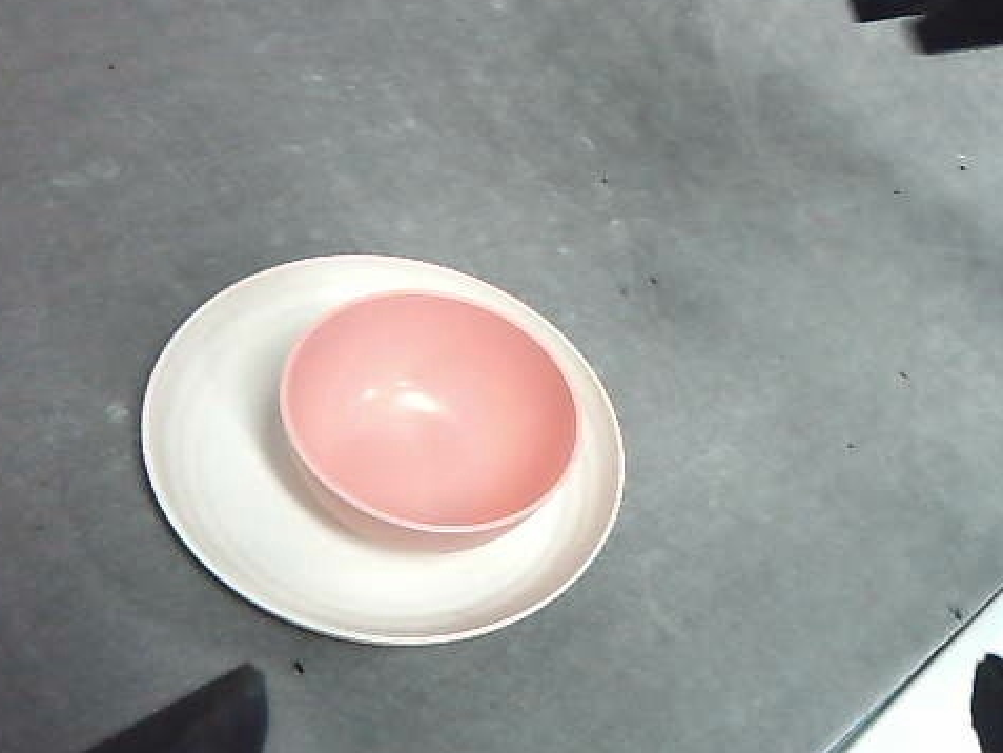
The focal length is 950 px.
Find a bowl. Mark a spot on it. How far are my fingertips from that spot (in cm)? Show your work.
Where the fingertips would meet: pixel (630, 687), depth ≈ 12.3 cm
Bowl: pixel (430, 411), depth ≈ 44.4 cm
Ahead = object depth - fingertip depth = 44.4 - 12.3 = 32.1 cm
Right of the fingertips ≈ -9.1 cm
Down from the fingertips ≈ -5.1 cm
Distance = √(ahead² + right² + down²) = √(32.1² + (-9.1)² + (-5.1)²) = 33.8 cm
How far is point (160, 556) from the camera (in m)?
0.37
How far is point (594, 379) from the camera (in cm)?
49.1
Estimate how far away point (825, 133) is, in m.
0.72
